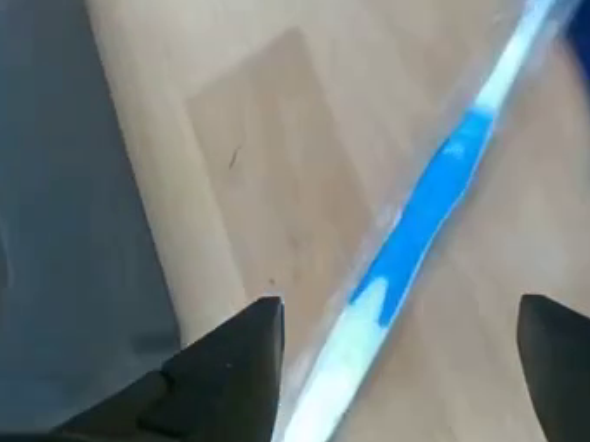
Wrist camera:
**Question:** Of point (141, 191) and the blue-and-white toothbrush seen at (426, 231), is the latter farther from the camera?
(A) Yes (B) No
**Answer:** (B) No

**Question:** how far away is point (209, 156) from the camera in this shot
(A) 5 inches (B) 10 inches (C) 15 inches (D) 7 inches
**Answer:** (D) 7 inches

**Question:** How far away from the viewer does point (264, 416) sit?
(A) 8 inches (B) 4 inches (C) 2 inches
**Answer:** (B) 4 inches

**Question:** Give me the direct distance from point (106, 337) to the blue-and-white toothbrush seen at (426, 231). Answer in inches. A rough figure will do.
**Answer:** 4 inches

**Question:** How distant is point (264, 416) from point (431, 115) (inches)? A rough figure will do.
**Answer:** 3 inches

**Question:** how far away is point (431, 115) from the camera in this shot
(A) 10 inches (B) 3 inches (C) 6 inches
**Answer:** (C) 6 inches

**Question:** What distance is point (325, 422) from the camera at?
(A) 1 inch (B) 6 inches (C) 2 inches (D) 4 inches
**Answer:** (B) 6 inches

